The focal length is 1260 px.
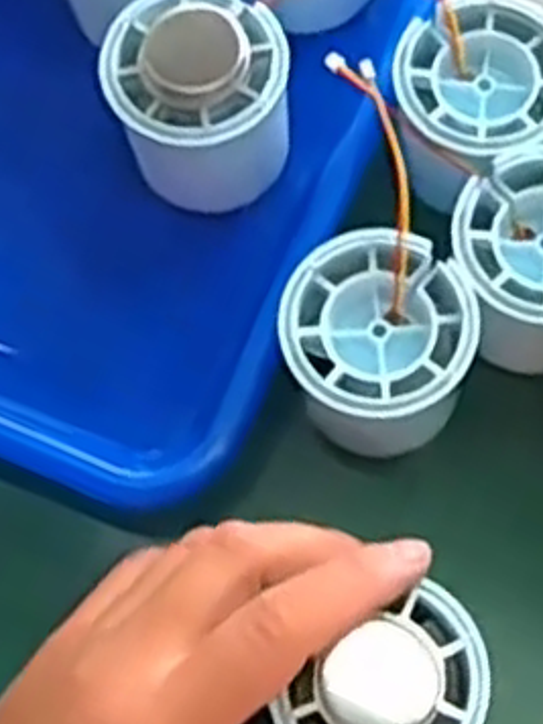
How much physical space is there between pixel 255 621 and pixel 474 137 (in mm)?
158

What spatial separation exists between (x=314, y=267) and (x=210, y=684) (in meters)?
0.120

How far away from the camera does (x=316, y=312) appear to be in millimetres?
360

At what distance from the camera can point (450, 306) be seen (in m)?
0.356

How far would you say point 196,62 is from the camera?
1.216ft

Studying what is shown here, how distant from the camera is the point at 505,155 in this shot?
0.365 metres

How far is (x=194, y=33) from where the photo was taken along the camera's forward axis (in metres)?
0.373

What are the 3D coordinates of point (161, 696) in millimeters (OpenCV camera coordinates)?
(-26, 79, 303)

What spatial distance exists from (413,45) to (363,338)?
93 mm

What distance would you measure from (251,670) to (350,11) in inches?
9.42

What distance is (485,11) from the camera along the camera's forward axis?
38.3 centimetres

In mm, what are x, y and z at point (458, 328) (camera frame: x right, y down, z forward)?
(53, -10, 351)

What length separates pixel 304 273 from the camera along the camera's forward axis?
0.358 m

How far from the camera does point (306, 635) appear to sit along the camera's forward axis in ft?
1.008

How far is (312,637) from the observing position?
1.010ft

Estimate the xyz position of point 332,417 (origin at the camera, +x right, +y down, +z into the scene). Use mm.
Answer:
(19, 17, 395)
